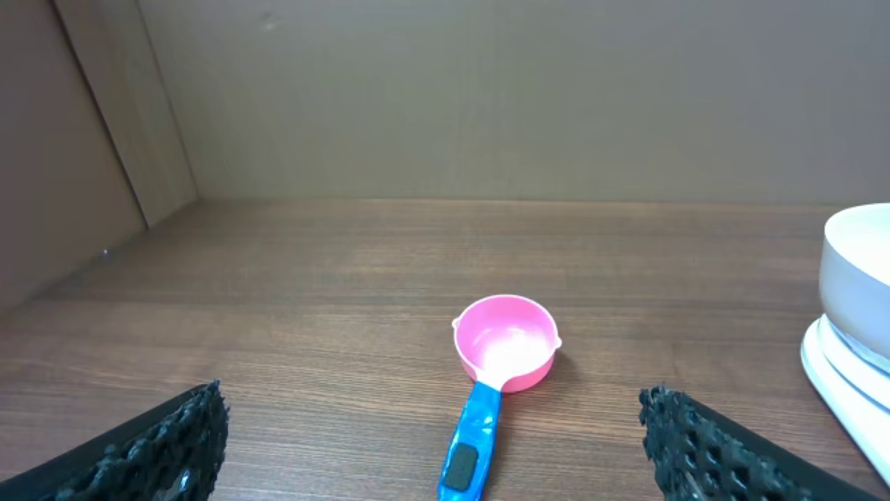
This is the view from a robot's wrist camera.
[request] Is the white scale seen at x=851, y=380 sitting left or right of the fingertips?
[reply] right
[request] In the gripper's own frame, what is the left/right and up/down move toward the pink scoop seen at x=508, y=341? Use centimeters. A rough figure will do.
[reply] right: 5cm, down: 14cm
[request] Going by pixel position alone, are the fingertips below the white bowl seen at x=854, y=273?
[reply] yes
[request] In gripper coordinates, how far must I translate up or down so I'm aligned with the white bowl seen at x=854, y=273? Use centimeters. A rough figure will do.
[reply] down: 5cm
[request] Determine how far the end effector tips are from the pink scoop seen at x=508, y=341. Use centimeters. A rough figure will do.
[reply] 26cm
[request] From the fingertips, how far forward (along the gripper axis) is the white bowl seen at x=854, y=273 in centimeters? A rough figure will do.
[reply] 15cm
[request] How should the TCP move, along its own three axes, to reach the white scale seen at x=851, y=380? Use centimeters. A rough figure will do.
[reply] right: 25cm, down: 12cm, forward: 14cm
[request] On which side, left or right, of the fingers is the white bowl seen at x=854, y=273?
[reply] right
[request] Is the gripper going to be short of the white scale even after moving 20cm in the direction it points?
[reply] no
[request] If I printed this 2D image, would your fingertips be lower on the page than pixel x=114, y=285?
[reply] yes
